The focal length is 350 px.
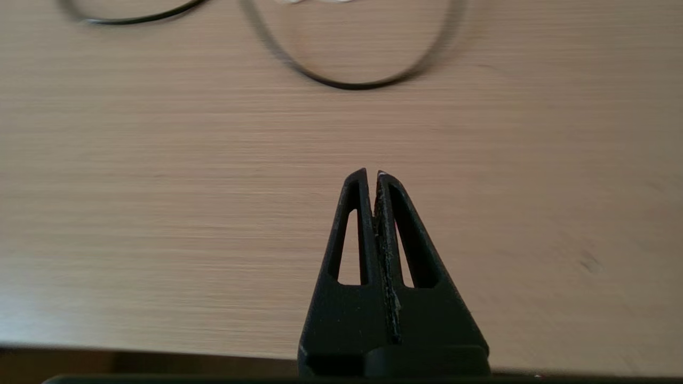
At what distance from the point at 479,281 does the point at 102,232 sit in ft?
0.966

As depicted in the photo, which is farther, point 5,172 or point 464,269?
point 5,172

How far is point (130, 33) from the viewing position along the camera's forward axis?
13.73 inches

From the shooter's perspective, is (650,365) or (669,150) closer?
(650,365)

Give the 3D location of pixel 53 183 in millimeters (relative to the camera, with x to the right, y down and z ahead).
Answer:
(-252, -15, 298)

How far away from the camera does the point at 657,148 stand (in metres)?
0.263

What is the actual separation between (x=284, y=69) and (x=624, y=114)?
0.947ft

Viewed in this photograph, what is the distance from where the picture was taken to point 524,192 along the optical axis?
25.8 cm

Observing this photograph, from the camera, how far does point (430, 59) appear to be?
0.307 meters

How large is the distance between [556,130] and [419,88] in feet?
0.378

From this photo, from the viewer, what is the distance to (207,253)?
0.867 feet

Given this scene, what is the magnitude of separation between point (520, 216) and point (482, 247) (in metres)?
0.038

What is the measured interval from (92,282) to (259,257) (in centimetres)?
13.3

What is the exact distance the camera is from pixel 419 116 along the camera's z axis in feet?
0.939

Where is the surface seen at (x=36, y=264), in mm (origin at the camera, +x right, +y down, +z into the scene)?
(-245, 51, 274)

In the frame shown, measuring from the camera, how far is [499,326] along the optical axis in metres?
0.228

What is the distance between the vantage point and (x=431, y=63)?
305mm

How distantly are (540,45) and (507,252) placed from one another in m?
0.197

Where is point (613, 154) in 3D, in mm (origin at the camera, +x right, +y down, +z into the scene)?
(211, -36, 263)

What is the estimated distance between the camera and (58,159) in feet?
1.004

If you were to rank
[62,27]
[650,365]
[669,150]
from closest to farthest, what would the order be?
[650,365] < [669,150] < [62,27]

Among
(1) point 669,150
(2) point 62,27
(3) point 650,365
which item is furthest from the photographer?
(2) point 62,27

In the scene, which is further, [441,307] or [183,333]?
[183,333]
